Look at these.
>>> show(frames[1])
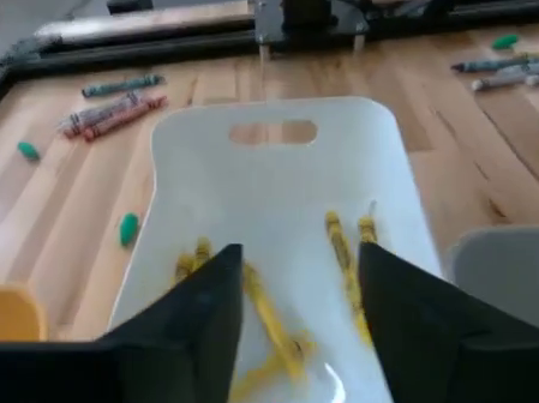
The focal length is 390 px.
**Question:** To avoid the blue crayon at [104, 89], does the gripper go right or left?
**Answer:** right

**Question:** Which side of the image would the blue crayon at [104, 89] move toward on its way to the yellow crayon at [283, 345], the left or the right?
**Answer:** right

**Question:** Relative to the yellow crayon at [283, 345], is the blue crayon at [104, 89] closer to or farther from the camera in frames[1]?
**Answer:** farther

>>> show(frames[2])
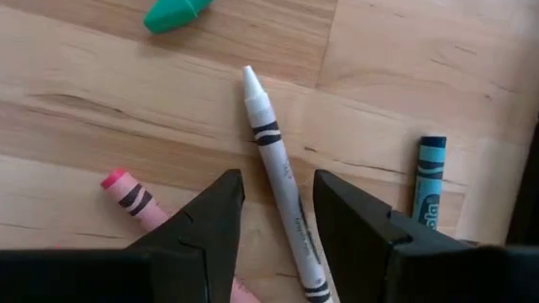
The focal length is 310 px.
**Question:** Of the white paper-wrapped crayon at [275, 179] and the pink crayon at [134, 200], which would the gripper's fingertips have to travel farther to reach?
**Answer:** the pink crayon

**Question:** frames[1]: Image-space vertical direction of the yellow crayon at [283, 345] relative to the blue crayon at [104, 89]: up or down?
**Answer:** down

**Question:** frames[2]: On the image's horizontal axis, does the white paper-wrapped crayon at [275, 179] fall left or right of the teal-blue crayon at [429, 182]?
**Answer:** left

